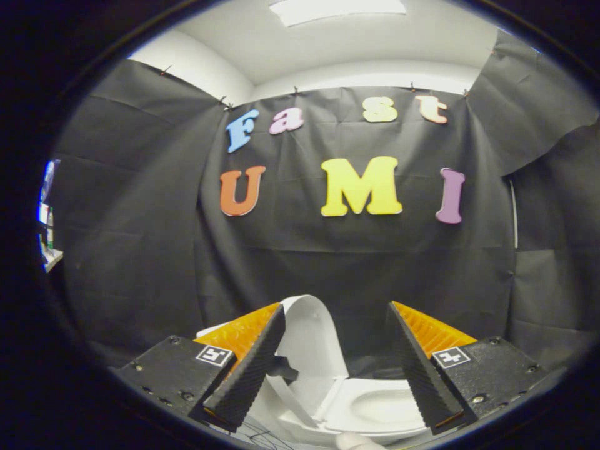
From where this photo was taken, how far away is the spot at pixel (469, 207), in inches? 29.5 in.
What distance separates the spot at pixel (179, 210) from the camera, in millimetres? 1080 mm.
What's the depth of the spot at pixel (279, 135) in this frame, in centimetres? 119.4 cm.
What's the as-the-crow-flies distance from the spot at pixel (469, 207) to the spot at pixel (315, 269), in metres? 0.895 m.
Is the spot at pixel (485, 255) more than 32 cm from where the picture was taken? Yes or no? Yes.
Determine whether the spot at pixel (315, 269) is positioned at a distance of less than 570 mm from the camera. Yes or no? No.
